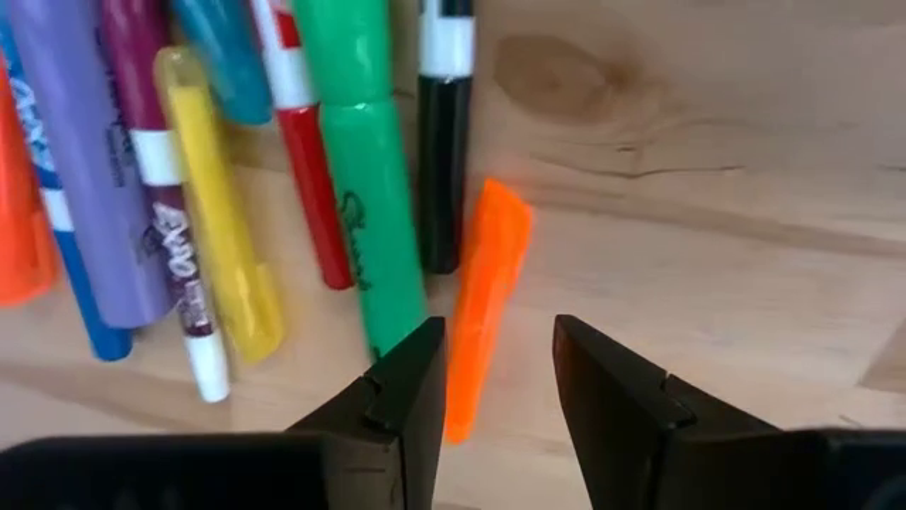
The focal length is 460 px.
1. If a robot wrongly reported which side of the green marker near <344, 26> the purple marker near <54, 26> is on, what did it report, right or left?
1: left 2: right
2: right
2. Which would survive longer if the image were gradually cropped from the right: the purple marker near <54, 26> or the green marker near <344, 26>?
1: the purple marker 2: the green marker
1: the purple marker
